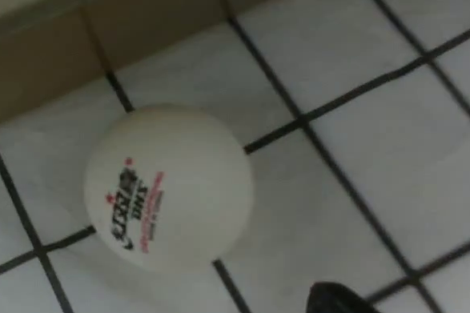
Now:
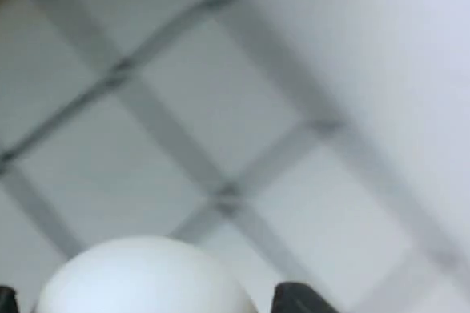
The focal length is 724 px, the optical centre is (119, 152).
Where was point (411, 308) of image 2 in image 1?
out of view
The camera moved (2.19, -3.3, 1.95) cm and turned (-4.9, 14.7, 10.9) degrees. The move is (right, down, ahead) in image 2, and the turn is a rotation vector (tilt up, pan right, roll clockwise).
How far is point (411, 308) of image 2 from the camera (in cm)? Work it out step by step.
In image 1: out of view, so can't triangulate
Depth by eye ≈ 18.6 cm
